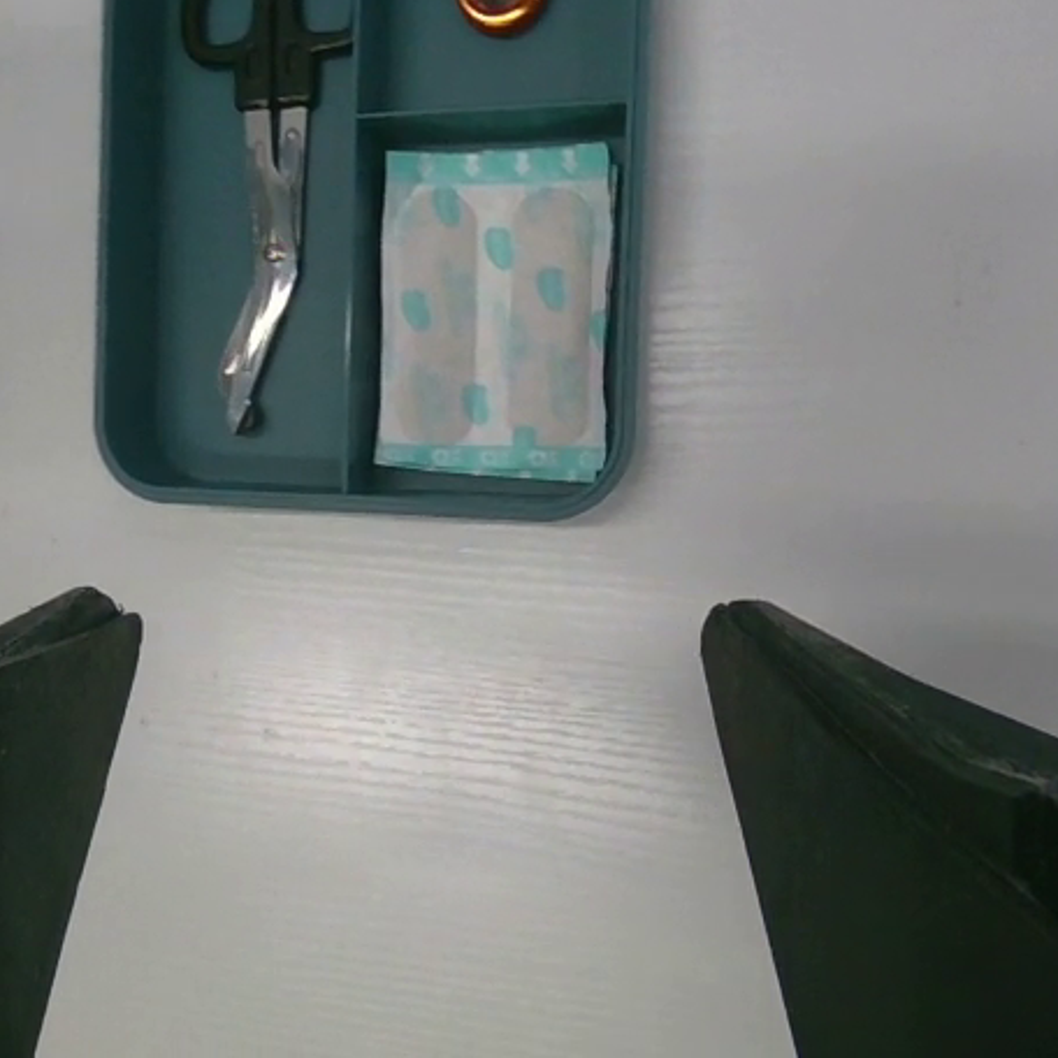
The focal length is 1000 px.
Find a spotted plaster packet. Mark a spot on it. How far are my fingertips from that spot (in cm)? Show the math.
Where the fingertips would meet: pixel (416, 620), depth ≈ 14.9 cm
Spotted plaster packet: pixel (499, 212), depth ≈ 28.0 cm
Forward = object depth - fingertip depth = 28.0 - 14.9 = 13.1 cm
Right of the fingertips ≈ 2.1 cm
Down from the fingertips ≈ -9.8 cm
Distance = sqrt(forward^2 + right^2 + down^2) = sqrt(13.1^2 + 2.1^2 + (-9.8)^2) = 16.5 cm
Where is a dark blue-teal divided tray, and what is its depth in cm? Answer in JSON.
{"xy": [437, 84], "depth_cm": 29.0}
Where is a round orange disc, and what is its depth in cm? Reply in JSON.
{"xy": [493, 12], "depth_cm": 27.8}
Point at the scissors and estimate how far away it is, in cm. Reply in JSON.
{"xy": [272, 59], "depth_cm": 29.9}
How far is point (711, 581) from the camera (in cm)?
27.6
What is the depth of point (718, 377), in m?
0.274
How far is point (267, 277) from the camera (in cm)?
30.5
